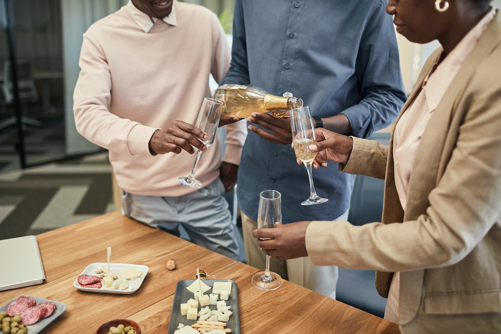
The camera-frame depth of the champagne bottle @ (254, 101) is 1.76 m.
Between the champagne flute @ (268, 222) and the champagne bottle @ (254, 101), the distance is 0.40 m.
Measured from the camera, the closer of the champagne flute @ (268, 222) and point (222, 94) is the champagne flute @ (268, 222).
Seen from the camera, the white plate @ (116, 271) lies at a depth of 1.71 m.
